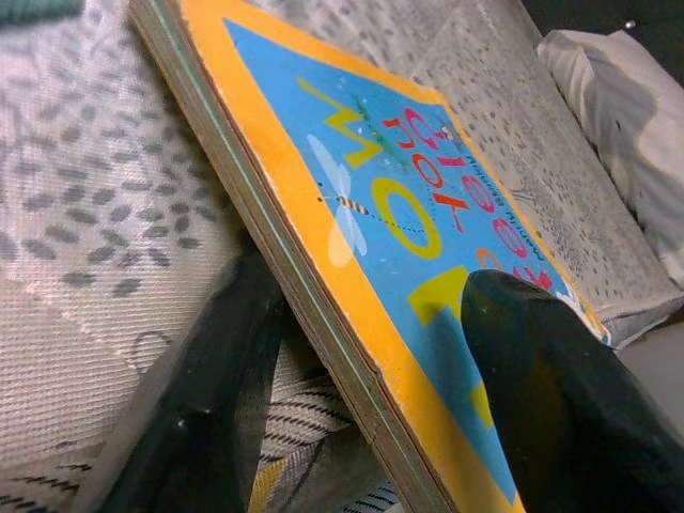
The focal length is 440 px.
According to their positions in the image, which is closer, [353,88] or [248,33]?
[248,33]

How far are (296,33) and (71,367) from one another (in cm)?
12.9

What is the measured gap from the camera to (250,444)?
0.240 ft

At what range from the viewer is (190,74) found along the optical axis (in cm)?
10.2

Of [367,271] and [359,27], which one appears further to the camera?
[359,27]

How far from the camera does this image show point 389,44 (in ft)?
0.845

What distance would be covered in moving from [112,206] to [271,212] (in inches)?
1.33

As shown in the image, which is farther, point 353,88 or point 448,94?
point 448,94

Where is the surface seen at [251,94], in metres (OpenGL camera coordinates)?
(-0.023, 0.040, -0.107)

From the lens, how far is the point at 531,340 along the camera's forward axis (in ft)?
0.235

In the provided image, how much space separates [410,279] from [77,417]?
7.8cm

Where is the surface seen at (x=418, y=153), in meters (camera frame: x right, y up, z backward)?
(0.029, 0.042, -0.174)

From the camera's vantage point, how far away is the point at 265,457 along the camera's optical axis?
0.094 m

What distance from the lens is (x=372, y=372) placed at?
0.086 meters

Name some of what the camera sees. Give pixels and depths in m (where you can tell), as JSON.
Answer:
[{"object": "book", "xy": [394, 223], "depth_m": 0.127}, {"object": "white pillow", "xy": [631, 118]}]

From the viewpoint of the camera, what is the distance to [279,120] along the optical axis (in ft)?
0.361

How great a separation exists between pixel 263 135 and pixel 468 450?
0.272 ft

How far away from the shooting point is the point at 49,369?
2.89 inches
